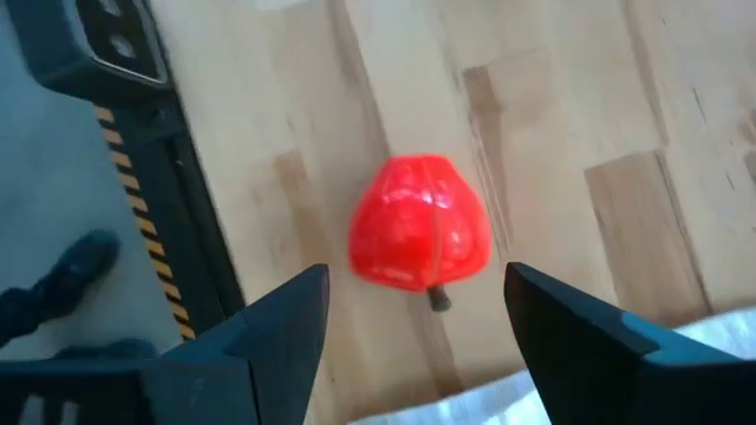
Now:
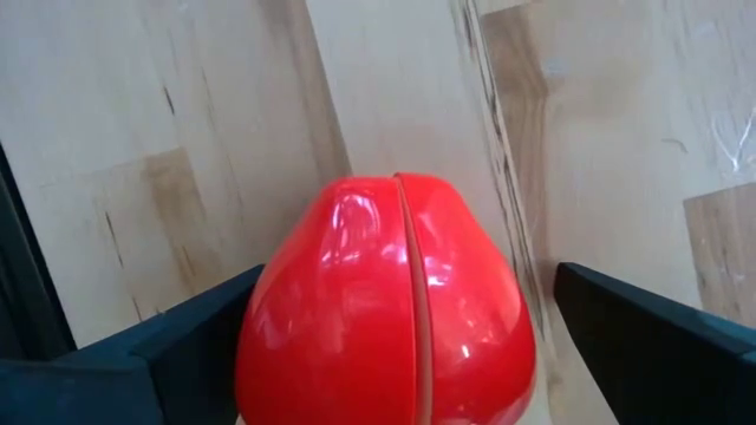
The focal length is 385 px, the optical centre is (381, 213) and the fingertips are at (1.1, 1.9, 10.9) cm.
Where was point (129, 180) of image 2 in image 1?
[265, 168]
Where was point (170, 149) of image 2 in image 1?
[290, 149]
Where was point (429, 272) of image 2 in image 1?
[440, 201]
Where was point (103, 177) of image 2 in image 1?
[250, 167]
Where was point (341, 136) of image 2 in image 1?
[386, 137]
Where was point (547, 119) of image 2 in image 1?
[502, 124]
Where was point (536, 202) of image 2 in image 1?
[498, 173]
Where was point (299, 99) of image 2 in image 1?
[362, 119]
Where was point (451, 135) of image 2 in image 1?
[448, 135]
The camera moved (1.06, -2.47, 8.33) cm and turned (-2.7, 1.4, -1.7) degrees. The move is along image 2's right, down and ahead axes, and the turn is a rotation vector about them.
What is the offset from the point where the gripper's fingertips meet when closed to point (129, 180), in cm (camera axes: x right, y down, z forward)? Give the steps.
Match in image 1: (265, 168)
Lens distortion: small
With the camera's turn undone = (265, 168) rotated by (2.7, -1.4, 1.7) degrees = (256, 145)
Shift in x = 256 − 129 = 127 px
Pixels from centre = 256 − 381 = -125 px
Depth = (focal length × move right − pixels from centre × move ahead) / shift = (385 × 1.06 − (-125) × 8.33) / 127 = (408.1 − (-1041.25)) / 127 = 1449.35 / 127 = 11.4 cm
Right of the camera = (x − centre x) × depth / focal length = (129 − 381) × 11.4 / 385 = -7.5 cm
Down from the camera = (y − centre y) × depth / focal length = (180 − 213) × 11.4 / 385 = -1.0 cm
Offset = (right, down, depth) − fingertips = (-7.5, -1.0, 11.4) − (1.1, 1.9, 10.9) = (-8.6, -2.9, 0.5) cm
Between the fingers? no
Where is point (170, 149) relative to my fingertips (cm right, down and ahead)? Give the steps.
Match in image 1: (290, 149)
Lens distortion: small
With the camera's turn undone = (290, 149) rotated by (2.7, -1.4, 1.7) degrees = (281, 127)
Shift in x = 281 − 170 = 111 px
Pixels from centre = 281 − 381 = -100 px
Depth = (focal length × move right − pixels from centre × move ahead) / shift = (385 × 1.06 − (-100) × 8.33) / 111 = (408.1 − (-833)) / 111 = 1241.1 / 111 = 11.2 cm
Right of the camera = (x − centre x) × depth / focal length = (170 − 381) × 11.2 / 385 = -6.1 cm
Down from the camera = (y − centre y) × depth / focal length = (149 − 213) × 11.2 / 385 = -1.9 cm
Offset = (right, down, depth) − fingertips = (-6.1, -1.9, 11.2) − (1.1, 1.9, 10.9) = (-7.2, -3.8, 0.3) cm
Between the fingers? no
